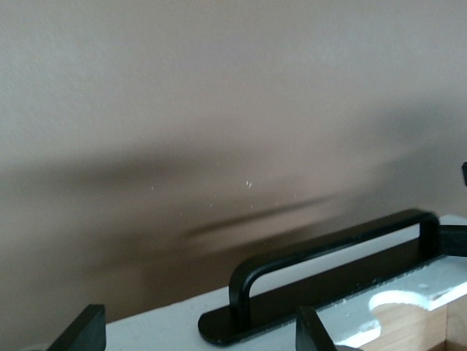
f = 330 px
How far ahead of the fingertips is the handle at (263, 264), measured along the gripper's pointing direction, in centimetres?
2.9 centimetres
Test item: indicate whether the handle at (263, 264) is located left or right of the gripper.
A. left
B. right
B. right
